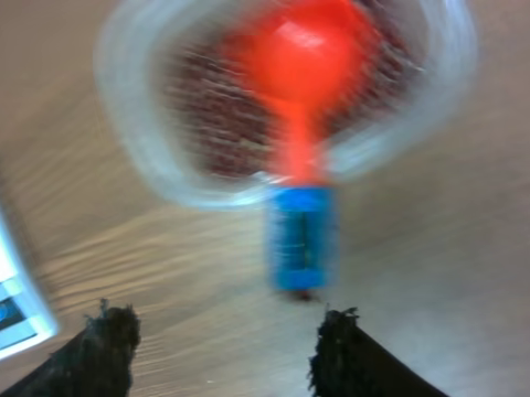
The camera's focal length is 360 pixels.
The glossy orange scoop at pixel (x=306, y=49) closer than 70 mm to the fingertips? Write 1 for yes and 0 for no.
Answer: 0
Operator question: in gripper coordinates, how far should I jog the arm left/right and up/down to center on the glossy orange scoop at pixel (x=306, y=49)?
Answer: 38 mm to the right, then 64 mm up
